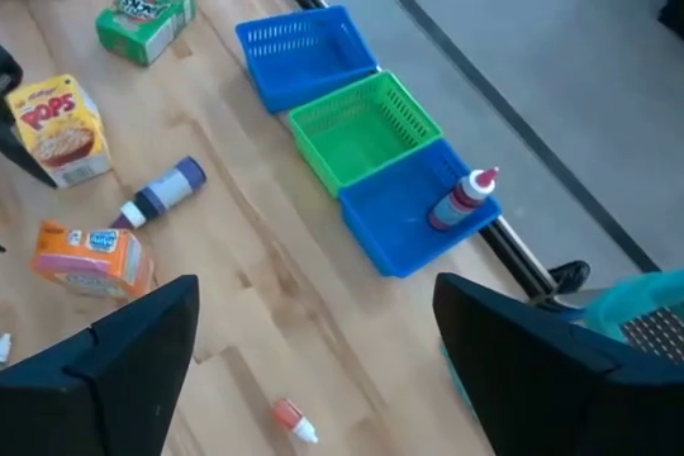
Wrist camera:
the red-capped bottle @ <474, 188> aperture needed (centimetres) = 3
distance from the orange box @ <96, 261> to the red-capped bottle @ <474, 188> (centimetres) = 35
